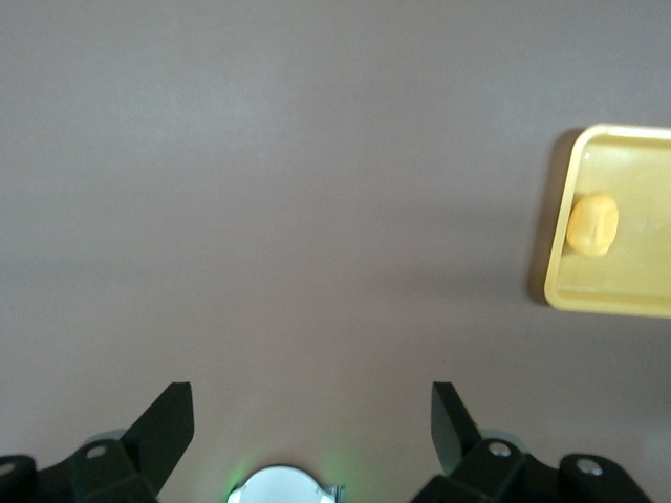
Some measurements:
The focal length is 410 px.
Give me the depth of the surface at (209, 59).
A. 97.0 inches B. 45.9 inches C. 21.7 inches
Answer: C
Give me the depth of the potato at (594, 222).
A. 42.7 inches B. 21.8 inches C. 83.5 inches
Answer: B
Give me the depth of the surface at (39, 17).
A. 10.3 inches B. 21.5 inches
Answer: B
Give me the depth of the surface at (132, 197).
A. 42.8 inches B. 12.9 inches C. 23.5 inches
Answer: C
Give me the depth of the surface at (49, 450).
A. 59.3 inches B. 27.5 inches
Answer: B
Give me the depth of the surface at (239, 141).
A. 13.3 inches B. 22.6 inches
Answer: B
